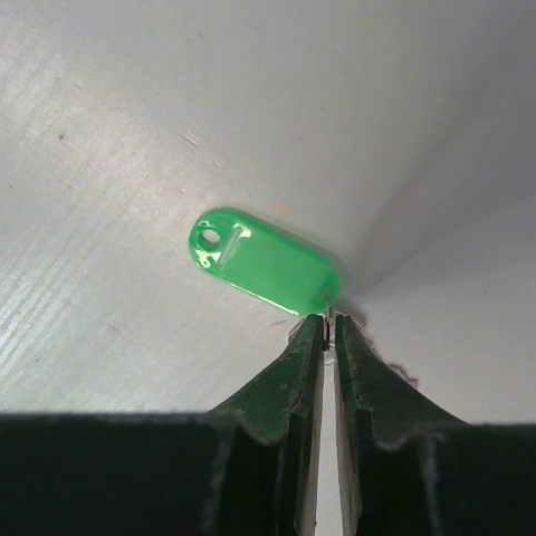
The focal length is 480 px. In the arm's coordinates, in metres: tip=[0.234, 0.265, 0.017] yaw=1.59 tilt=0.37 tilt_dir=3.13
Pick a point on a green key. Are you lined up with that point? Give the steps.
Green key: at (258, 259)
Going straight down, the gripper lands at: (327, 308)
Offset right in the image ~ -0.021 m
Offset up in the image ~ 0.019 m
Image right, in the arm's axes = (cos(yaw), sin(yaw)) = (cos(1.59), sin(1.59)) = (-0.019, 1.000)
Image up, in the arm's axes = (-sin(yaw), cos(yaw)) = (-1.000, -0.019)
Move = offset right * image right + offset up * image up = -0.021 * (-0.019, 1.000) + 0.019 * (-1.000, -0.019) = (-0.019, -0.021) m
Goal = tip + move = (0.234, 0.265) + (-0.019, -0.021) = (0.215, 0.244) m
Length of the move = sqrt((-0.019)**2 + (-0.021)**2) = 0.028 m
Lined up (within 0.02 m)? 0.028 >= 0.02, so no
